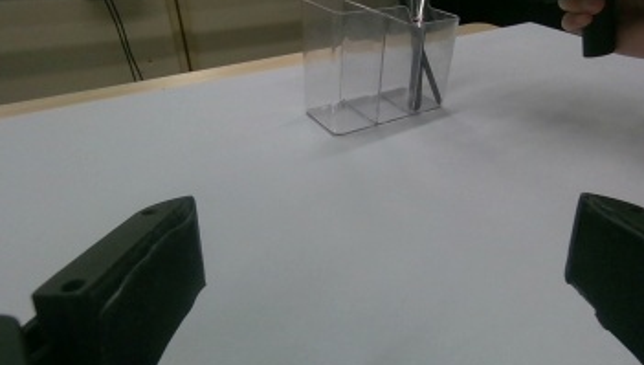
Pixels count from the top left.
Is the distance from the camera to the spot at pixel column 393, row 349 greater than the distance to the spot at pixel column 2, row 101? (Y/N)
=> N
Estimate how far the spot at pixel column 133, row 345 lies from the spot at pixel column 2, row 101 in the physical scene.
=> 151 centimeters
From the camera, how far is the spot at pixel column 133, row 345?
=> 7 centimeters
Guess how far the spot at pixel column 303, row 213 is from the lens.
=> 26 centimeters
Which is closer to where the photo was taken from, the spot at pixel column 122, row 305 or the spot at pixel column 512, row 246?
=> The spot at pixel column 122, row 305
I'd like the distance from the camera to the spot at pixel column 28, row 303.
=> 20 centimeters
